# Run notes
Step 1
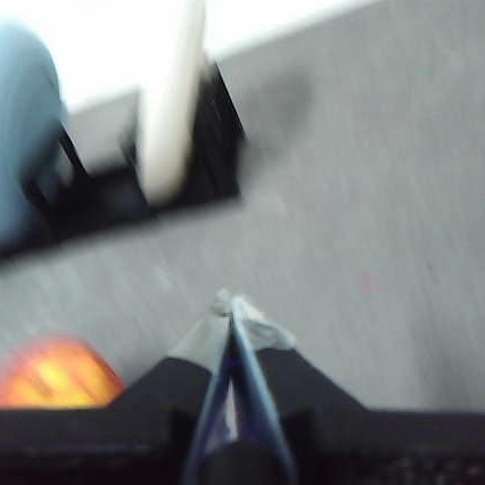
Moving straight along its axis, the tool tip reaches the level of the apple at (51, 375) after 100 millimeters.
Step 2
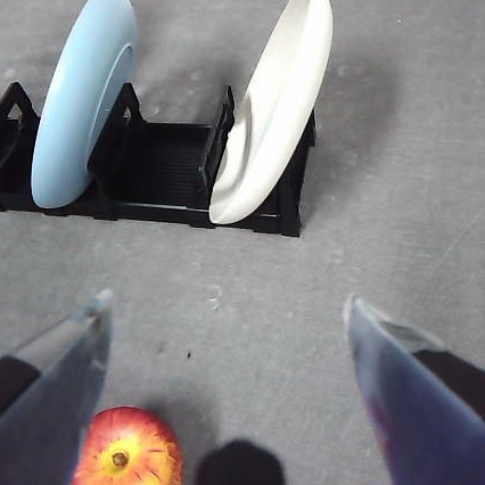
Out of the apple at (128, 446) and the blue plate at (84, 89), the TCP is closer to the apple.
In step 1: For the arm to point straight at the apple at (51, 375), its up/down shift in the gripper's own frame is 101 millimeters down.
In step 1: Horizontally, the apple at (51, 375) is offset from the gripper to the left.
